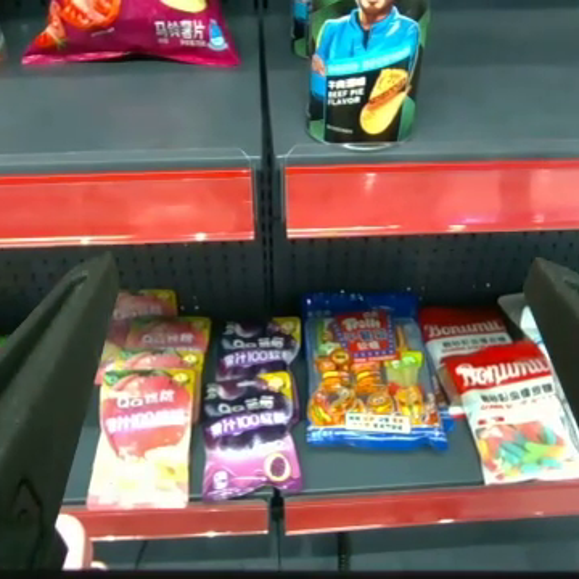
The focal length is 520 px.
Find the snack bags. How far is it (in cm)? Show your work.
Location: (253, 420)
Edges: (203, 409), (298, 409)
Size in the image = 298 - 203 = 95 px
Physical size ≈ 11.8 cm
Depth = focal length · physical size / size in the image = 520 · 11.8 / 95 = 64.6 cm
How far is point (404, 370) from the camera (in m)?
0.661
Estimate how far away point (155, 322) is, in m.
0.741
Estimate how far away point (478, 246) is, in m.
0.734
